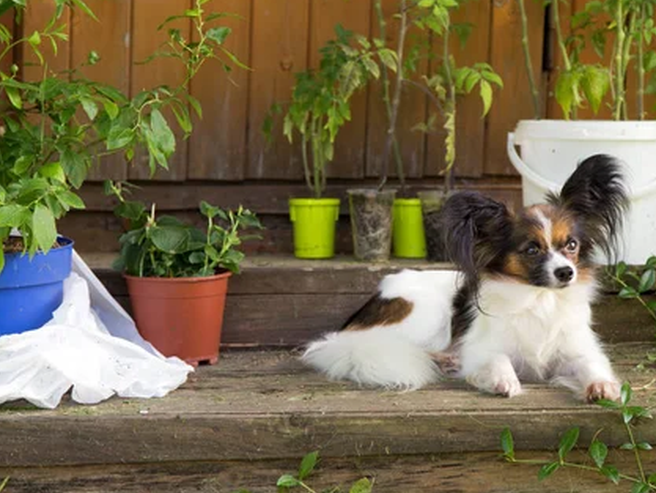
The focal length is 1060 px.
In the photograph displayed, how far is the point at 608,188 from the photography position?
318 cm

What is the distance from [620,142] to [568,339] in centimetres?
83

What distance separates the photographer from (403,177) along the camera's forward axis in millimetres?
4246

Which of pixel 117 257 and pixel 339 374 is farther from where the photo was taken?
pixel 117 257

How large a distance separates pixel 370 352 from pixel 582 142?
3.75 feet

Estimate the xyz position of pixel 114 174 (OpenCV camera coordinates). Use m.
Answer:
(-0.82, -0.28, 4.11)

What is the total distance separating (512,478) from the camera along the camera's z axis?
9.33 ft

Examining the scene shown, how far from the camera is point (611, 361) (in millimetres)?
3430

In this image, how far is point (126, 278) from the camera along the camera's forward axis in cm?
344

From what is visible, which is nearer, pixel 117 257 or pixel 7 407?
pixel 7 407

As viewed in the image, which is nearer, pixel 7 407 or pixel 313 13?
pixel 7 407

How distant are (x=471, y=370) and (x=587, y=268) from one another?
1.61 ft

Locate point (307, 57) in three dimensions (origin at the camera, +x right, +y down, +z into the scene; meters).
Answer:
(-0.08, -0.74, 4.19)

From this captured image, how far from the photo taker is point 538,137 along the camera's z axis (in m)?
3.71

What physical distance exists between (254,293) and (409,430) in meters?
1.09

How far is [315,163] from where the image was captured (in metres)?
4.04

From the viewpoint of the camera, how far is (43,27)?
4015mm

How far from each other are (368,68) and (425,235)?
667 millimetres

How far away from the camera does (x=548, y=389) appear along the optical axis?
3.06m

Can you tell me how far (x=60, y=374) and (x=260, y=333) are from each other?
0.99 meters

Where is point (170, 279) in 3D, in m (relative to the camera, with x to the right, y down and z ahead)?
(-0.49, 0.10, 3.36)
